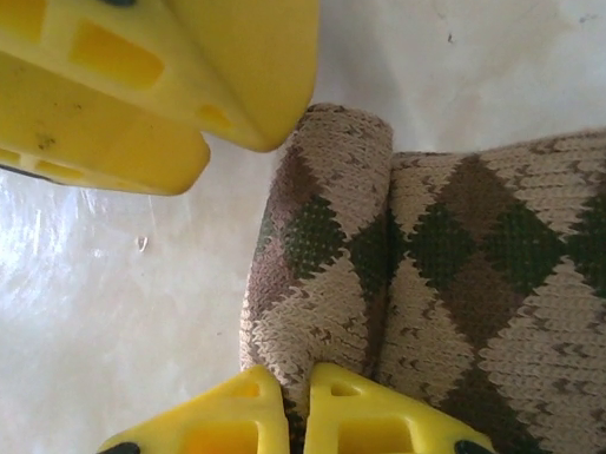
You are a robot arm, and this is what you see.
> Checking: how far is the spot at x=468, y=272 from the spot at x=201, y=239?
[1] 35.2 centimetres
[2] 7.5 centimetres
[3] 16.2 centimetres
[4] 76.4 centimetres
[2] 7.5 centimetres
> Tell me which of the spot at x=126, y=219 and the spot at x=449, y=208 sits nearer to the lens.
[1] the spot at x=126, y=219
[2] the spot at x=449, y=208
[2] the spot at x=449, y=208
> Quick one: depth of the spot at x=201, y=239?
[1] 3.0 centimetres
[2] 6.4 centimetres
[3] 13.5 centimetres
[3] 13.5 centimetres
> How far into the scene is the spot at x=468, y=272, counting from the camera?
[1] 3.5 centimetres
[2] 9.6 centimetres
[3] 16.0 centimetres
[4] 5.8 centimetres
[2] 9.6 centimetres
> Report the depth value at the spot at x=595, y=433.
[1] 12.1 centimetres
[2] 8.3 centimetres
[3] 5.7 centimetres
[2] 8.3 centimetres
